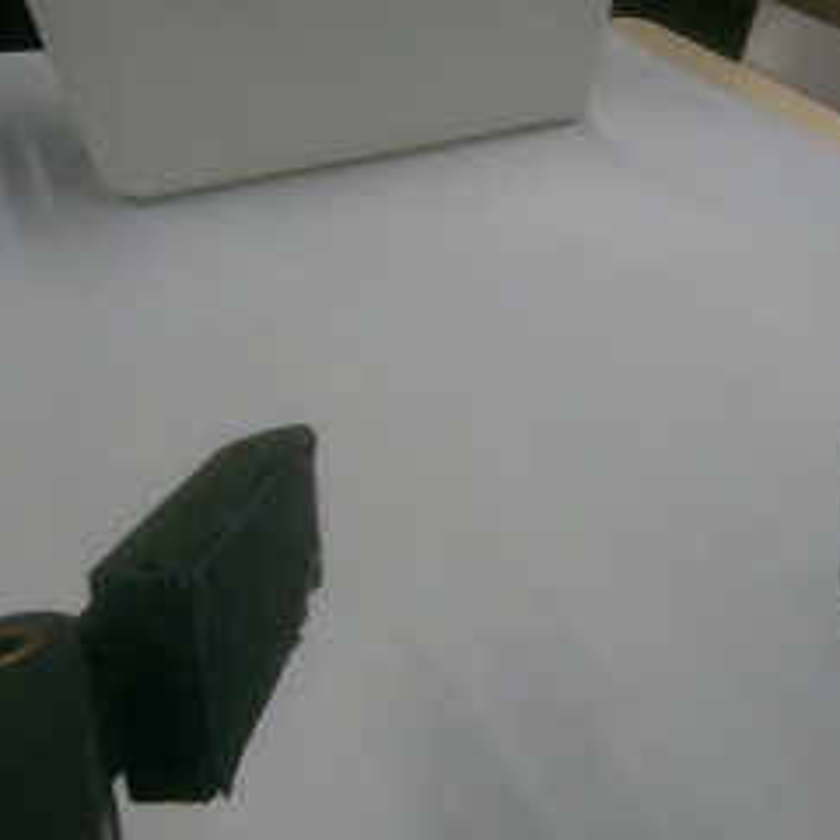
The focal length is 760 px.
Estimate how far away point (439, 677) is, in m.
0.188
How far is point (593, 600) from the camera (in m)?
0.207
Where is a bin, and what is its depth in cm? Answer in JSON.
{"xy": [316, 78], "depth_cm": 33.5}
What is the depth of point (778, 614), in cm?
20.7
